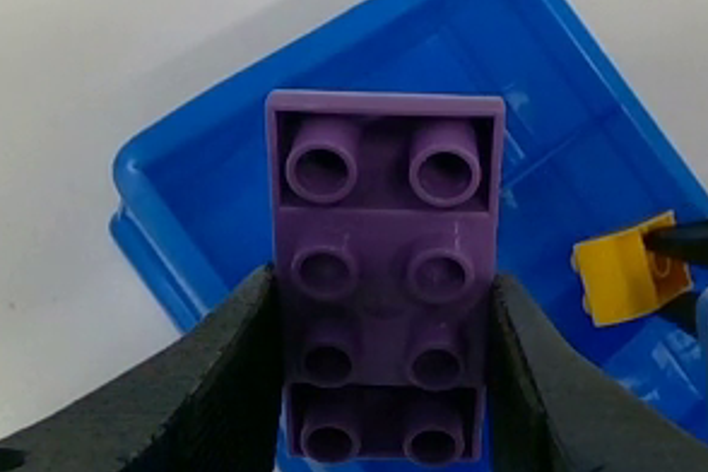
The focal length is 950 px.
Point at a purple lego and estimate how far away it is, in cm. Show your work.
Pixel: (384, 278)
Opposite edges: (278, 277), (490, 281)
Apparent span = √((490 - 278)² + (281 - 277)²) = 212 px
True span ≈ 3.1 cm
Depth = focal length × true span / apparent span = 950 × 3.1 / 212 = 13.9 cm
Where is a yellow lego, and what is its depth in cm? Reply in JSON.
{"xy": [624, 278], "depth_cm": 35.4}
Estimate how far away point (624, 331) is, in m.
0.456
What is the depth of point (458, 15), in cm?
44.7
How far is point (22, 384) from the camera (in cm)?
35.9
